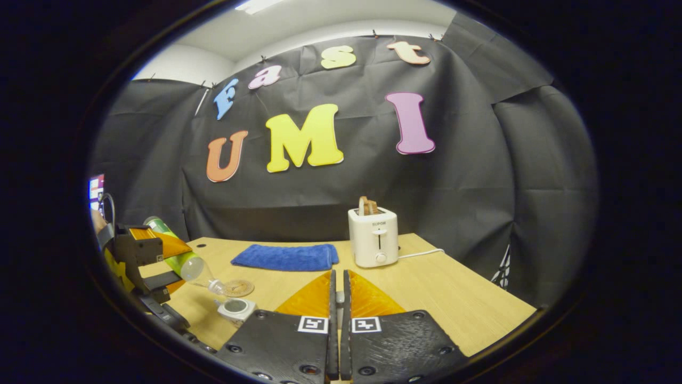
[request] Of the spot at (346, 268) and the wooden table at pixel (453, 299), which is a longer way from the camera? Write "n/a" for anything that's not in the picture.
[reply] I think the spot at (346, 268).
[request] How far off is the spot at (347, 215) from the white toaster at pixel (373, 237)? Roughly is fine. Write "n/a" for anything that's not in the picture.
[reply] Around 296 millimetres, point to point.
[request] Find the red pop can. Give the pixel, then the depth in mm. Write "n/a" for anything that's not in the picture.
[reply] n/a
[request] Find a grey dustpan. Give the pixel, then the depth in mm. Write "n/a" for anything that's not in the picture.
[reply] n/a
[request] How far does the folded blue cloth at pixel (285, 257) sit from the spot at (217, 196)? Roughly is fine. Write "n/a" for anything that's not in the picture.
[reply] Somewhere around 651 millimetres.
